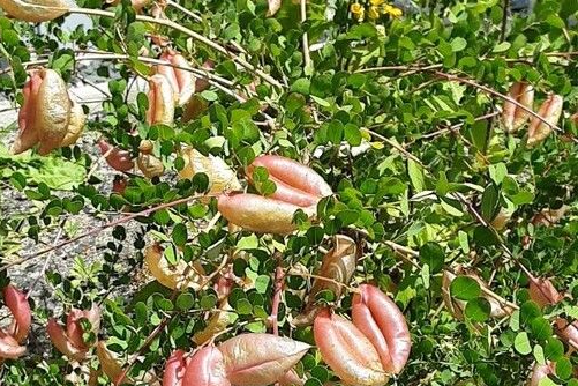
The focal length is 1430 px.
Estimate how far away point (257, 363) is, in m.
0.76
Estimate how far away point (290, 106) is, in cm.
87.3
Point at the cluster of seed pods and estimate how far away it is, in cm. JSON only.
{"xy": [223, 383], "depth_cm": 76.1}
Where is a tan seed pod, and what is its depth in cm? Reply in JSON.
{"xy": [52, 111], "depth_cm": 84.3}
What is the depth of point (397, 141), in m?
1.02
